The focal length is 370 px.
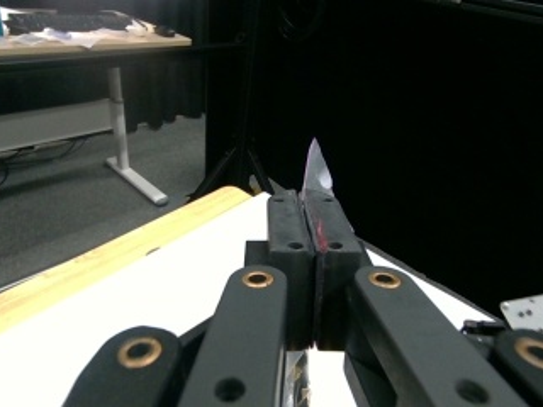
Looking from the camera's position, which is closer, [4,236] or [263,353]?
[263,353]

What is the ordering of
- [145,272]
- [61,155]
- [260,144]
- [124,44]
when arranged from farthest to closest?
[61,155] → [260,144] → [124,44] → [145,272]

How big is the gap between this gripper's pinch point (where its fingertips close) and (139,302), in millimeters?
438

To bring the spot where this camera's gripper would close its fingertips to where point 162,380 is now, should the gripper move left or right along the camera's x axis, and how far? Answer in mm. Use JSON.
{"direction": "left", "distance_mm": 22}

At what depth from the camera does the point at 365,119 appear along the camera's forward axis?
1.37 metres

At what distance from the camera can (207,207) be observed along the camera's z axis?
0.71 metres

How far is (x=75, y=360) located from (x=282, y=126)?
138.2 cm

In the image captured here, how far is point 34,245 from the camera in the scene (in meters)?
1.43

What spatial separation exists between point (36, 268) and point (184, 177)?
879 millimetres

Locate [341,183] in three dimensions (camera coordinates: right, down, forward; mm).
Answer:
(294, -82, 1553)

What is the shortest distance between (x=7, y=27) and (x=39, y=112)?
0.52 metres

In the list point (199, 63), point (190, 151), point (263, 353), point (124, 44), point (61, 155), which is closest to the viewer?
point (263, 353)

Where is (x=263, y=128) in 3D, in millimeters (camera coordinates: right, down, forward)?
(-37, -357, 1741)

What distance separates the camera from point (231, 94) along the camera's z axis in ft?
5.07

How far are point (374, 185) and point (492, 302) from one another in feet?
1.92

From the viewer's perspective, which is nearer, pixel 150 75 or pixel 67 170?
pixel 67 170

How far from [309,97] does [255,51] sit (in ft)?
0.92

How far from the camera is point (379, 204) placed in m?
1.47

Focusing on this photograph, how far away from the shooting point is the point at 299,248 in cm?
8.4

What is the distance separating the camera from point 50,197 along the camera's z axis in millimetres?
1689

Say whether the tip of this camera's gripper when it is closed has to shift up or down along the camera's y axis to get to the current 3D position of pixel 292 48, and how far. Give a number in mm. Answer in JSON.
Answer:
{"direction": "up", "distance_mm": 633}

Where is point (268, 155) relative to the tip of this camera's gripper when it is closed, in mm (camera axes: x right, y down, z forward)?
(-20, -241, 1671)

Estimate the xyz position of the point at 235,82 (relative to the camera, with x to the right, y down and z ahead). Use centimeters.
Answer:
(-15.1, -50.1, 151.7)

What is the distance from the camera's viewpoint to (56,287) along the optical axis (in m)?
0.51

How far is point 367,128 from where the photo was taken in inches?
54.35

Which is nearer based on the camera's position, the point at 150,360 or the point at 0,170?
the point at 150,360

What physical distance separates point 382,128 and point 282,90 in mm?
485
